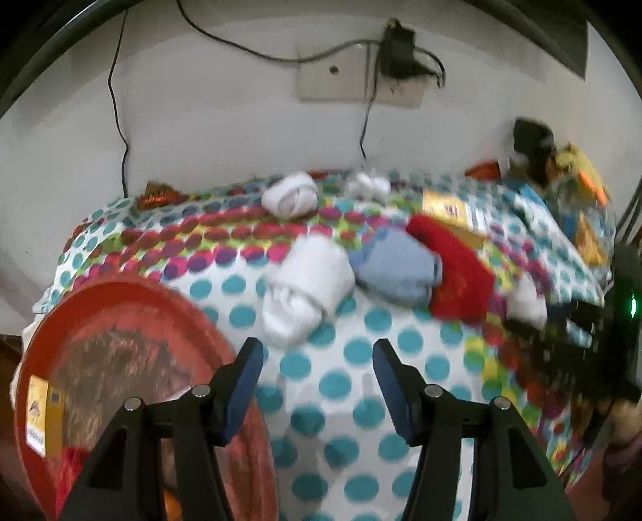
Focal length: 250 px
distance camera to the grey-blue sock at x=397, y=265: 17.1 centimeters
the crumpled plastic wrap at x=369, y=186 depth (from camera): 27.7 centimeters
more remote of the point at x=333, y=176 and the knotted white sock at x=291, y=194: The point at x=333, y=176
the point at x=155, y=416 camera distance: 5.9 centimeters
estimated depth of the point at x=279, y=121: 26.8 centimeters
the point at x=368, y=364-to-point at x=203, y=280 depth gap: 4.6 centimeters
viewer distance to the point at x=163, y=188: 29.9 centimeters
